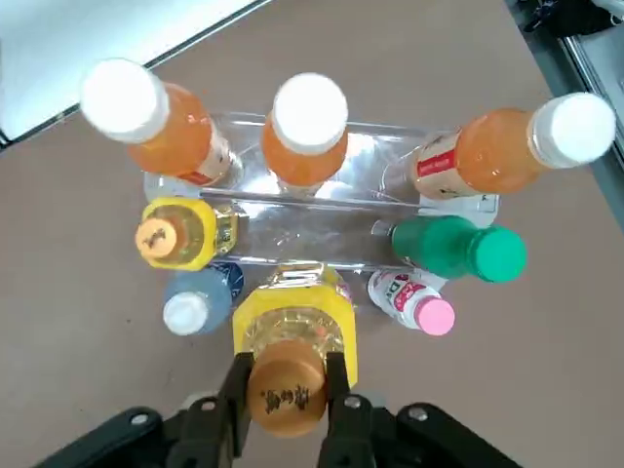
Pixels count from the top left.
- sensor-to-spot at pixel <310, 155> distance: 20.9 cm.
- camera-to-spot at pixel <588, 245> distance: 61.8 cm.
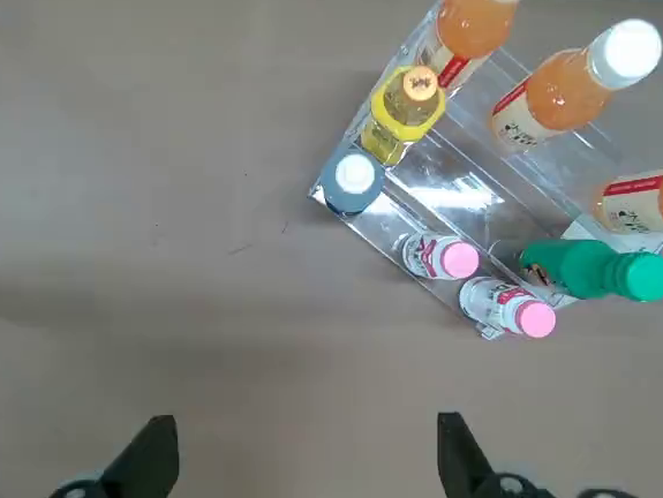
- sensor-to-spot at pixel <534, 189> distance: 61.8 cm.
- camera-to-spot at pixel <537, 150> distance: 46.7 cm.
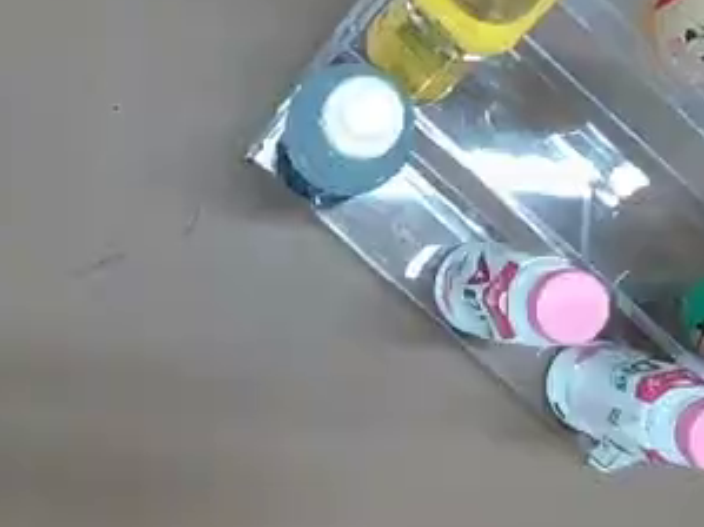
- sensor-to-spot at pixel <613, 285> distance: 63.5 cm.
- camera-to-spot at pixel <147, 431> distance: 65.8 cm.
